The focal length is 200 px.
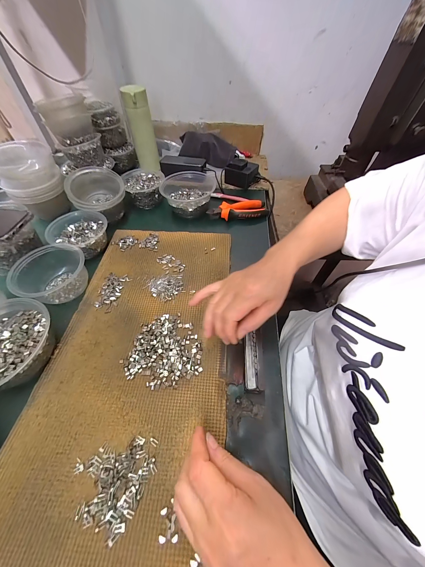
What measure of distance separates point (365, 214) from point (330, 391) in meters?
0.242

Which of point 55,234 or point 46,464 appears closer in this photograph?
point 46,464

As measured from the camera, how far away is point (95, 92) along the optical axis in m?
0.571

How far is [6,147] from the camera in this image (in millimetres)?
441

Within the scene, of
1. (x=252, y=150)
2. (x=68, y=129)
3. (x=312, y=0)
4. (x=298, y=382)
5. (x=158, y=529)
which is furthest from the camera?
(x=252, y=150)

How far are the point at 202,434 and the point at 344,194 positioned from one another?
387 millimetres

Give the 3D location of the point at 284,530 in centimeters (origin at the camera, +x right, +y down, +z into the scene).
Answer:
(5.5, 18.9, 15.6)

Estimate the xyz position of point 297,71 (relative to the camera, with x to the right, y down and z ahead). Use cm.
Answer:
(23.3, -58.1, 55.7)

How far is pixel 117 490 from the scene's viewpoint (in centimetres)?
21.9

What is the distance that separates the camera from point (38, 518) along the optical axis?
210 millimetres

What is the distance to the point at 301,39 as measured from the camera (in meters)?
0.452

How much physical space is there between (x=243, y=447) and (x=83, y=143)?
2.252 ft

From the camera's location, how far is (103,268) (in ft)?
1.346

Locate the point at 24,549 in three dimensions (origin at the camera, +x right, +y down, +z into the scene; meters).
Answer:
(-0.183, 0.258, 0.198)

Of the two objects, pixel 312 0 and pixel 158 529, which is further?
pixel 312 0

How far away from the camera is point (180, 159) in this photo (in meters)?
0.587

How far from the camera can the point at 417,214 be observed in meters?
0.221

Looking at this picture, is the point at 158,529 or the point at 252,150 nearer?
the point at 158,529

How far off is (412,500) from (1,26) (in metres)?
1.202

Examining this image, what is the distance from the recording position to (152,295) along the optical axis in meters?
0.369

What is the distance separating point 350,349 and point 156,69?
121.5 centimetres

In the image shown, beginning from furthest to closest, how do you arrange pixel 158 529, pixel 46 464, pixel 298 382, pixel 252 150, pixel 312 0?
pixel 252 150 → pixel 312 0 → pixel 298 382 → pixel 46 464 → pixel 158 529

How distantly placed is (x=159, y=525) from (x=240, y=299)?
0.796 ft
